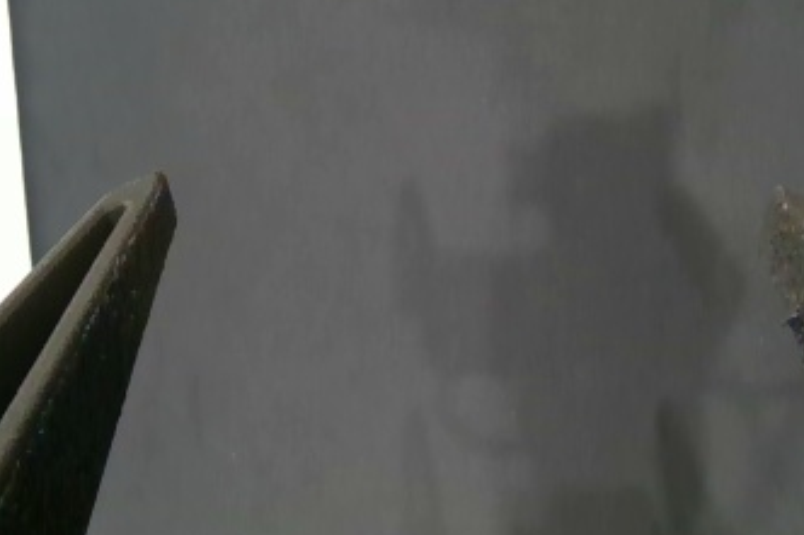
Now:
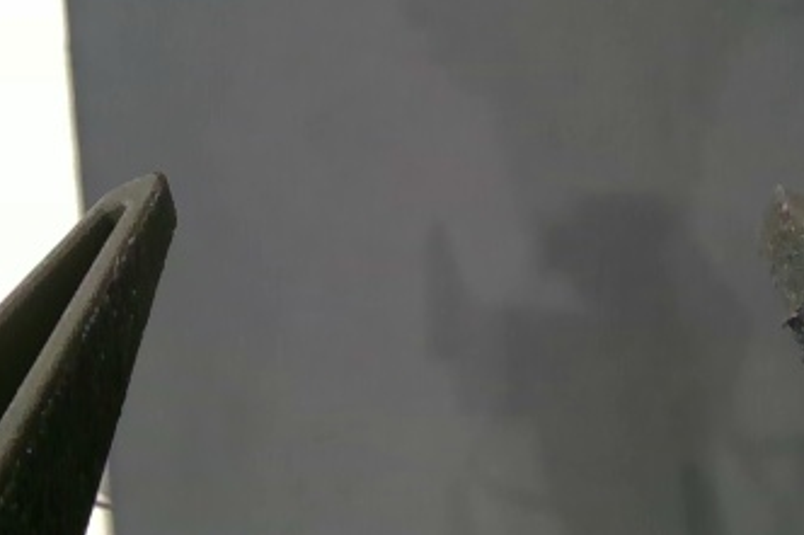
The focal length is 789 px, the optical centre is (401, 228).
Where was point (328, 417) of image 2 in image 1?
[288, 368]
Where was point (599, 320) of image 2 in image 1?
[577, 276]
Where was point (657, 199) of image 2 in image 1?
[646, 150]
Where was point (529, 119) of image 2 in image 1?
[511, 58]
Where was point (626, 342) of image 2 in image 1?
[604, 300]
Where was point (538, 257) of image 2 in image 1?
[516, 208]
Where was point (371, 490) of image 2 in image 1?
[333, 443]
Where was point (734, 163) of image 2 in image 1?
[731, 113]
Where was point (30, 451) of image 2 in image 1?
on the gripper
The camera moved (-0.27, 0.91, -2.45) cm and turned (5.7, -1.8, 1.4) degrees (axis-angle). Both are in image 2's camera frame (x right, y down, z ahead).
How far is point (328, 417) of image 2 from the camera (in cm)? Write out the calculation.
Same point in image 1: (288, 368)
Lens distortion: small
Corrected for the turn = (288, 368) rotated by (-5.7, 1.8, -1.4) degrees = (315, 452)
Shift in y = 452 − 417 = 35 px
Pixels from centre = 452 − 228 = 224 px
Depth = (focal length × move down − pixels from centre × move ahead) / shift = (789 × 0.91 − 224 × (-2.45)) / 35 = (717.99 − (-548.8)) / 35 = 1266.79 / 35 = 36.2 cm
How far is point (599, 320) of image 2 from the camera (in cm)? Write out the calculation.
Same point in image 1: (577, 276)
Lens distortion: small
Corrected for the turn = (577, 276) rotated by (-5.7, 1.8, -1.4) degrees = (607, 351)
Shift in y = 351 − 320 = 31 px
Pixels from centre = 351 − 228 = 123 px
Depth = (focal length × move down − pixels from centre × move ahead) / shift = (789 × 0.91 − 123 × (-2.45)) / 31 = (717.99 − (-301.35)) / 31 = 1019.34 / 31 = 32.9 cm
